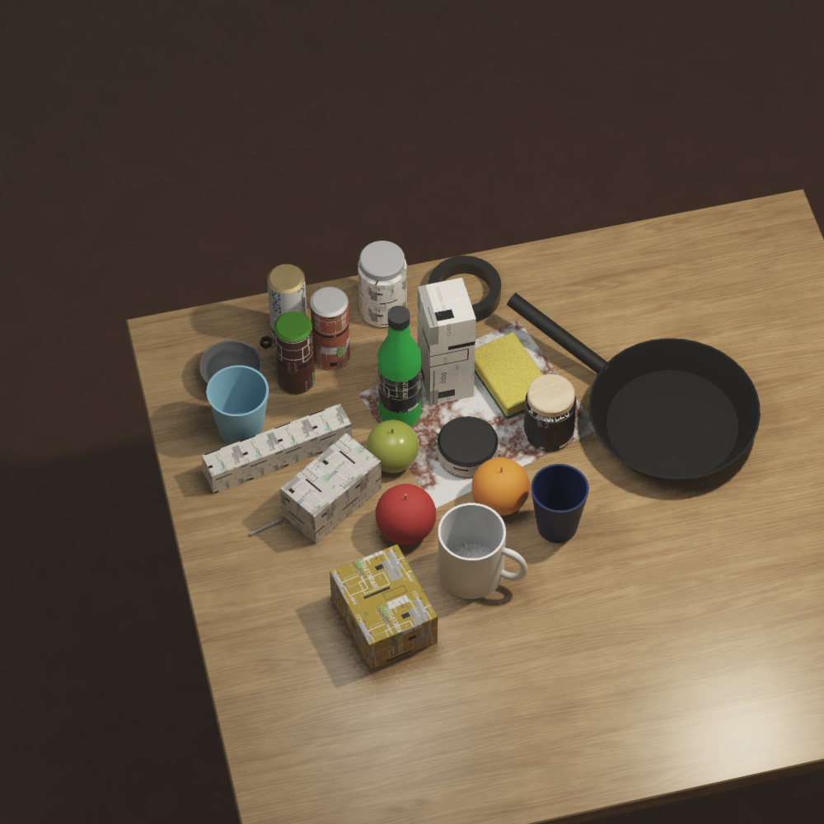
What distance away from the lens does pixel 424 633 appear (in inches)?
149.52

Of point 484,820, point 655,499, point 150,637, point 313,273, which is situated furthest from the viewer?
point 313,273

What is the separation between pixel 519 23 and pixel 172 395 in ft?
5.868

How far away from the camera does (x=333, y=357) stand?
406.0cm

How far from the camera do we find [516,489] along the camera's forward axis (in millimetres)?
3897

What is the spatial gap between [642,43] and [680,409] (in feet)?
5.530

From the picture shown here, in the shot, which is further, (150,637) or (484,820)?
(150,637)

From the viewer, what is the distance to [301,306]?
4.045 meters

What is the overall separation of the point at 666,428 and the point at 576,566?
0.262 meters

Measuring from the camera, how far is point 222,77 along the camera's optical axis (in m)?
5.523

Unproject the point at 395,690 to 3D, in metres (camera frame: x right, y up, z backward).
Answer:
(-0.021, -0.370, -3.792)

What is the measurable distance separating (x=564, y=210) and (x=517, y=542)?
1.522m

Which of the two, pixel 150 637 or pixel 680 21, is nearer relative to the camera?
pixel 150 637

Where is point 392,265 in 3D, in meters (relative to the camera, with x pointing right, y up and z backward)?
(-0.027, 0.207, -4.038)

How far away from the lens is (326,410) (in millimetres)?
3993

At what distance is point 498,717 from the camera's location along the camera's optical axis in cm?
376.9

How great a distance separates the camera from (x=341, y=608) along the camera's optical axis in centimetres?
383.7
